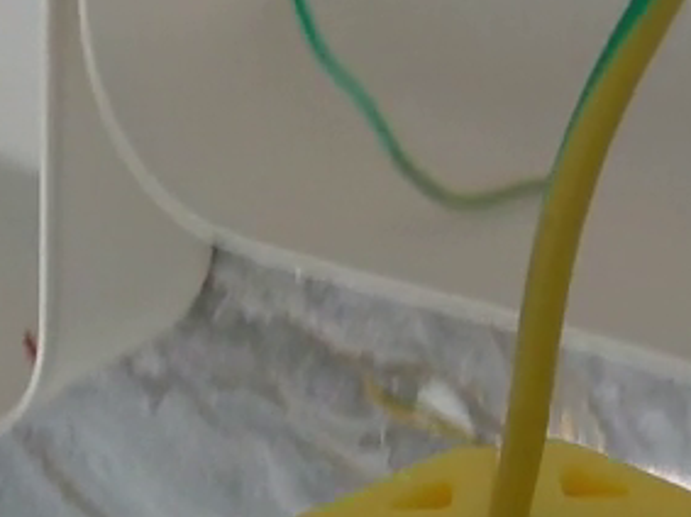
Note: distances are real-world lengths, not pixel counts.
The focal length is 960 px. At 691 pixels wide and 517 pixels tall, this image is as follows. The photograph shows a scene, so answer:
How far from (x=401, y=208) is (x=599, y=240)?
0.05m

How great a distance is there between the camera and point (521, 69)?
24.5 centimetres

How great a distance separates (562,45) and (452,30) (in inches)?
1.30

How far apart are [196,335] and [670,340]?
0.732 ft

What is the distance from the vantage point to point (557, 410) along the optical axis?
10.83 inches

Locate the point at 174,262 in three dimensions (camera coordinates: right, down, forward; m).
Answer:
(-0.053, 0.000, 0.316)

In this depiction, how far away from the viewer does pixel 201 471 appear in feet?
1.24

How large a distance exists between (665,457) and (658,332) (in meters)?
0.10

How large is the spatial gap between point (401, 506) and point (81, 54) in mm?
195

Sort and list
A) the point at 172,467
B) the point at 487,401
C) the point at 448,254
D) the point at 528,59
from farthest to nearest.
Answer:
the point at 172,467 > the point at 487,401 > the point at 528,59 > the point at 448,254

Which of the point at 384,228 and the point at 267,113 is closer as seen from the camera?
the point at 384,228

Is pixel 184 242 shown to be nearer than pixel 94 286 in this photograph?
No

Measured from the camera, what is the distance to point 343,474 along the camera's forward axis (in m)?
0.33

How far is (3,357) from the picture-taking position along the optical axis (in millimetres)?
335

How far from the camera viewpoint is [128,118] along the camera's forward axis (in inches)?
9.27

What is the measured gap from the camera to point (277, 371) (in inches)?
13.38

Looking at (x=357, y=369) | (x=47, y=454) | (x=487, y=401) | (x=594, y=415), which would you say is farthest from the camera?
(x=47, y=454)

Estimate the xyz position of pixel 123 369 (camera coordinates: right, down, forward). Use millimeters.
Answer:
(-84, 41, 392)

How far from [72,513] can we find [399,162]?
269mm

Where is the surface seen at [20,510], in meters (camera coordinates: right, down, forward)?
(-0.140, 0.109, 0.464)

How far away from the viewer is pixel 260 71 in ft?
0.85

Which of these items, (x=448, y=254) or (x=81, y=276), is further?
(x=81, y=276)

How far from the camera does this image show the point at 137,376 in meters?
0.39
